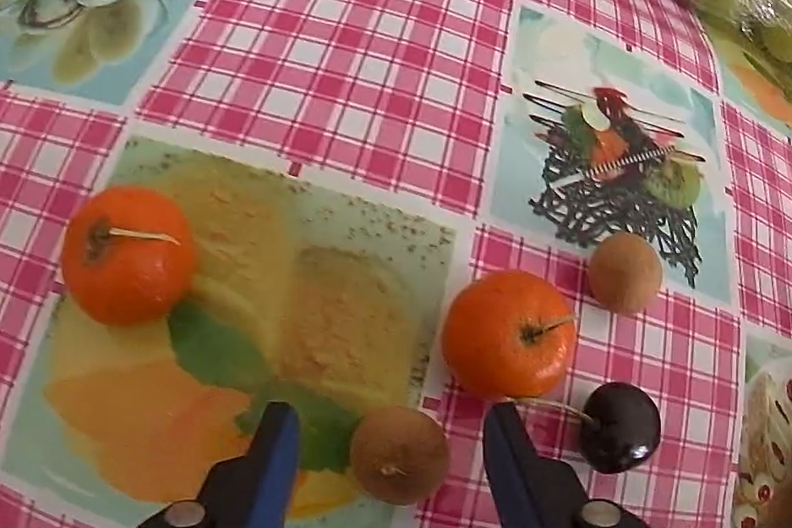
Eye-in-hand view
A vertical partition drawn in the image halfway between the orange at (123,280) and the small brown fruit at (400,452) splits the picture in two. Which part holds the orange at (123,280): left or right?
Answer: left
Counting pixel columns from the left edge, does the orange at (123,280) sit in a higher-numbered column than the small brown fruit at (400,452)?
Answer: no
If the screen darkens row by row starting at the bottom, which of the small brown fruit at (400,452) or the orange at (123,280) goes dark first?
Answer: the small brown fruit
